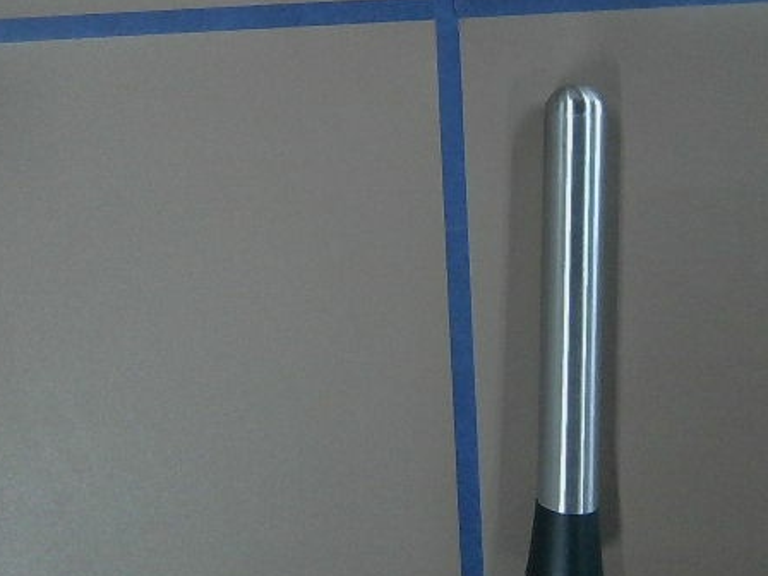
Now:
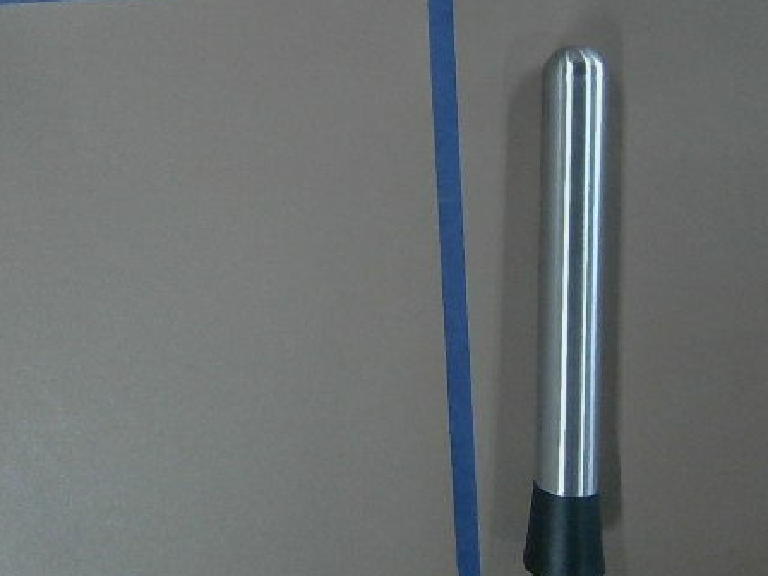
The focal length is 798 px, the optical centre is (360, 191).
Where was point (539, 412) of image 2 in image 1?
[541, 432]
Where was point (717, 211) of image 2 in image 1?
[711, 241]
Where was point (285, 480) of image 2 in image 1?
[297, 497]
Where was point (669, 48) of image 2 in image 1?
[665, 87]
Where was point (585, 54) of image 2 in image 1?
[585, 92]
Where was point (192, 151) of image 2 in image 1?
[213, 181]
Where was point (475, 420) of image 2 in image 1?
[480, 440]
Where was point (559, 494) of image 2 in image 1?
[560, 512]
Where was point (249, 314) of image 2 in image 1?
[264, 336]
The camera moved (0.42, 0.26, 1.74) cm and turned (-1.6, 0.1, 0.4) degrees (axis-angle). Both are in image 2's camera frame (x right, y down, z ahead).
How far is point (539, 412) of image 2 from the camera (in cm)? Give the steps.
Match in image 1: (541, 432)
Lens distortion: small
With the camera's turn undone = (541, 432) rotated by (1.6, -0.1, -0.4) degrees = (540, 407)
Parallax in y = 407 − 412 = -5 px, too small to triangulate
Estimated depth ≈ 32.2 cm
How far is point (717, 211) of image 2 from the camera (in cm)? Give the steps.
Match in image 1: (711, 241)
Lens distortion: small
With the camera's turn undone = (711, 241) rotated by (1.6, -0.1, -0.4) degrees = (709, 216)
Parallax in x = 709 − 717 = -8 px, too small to triangulate
Estimated depth ≈ 32.4 cm
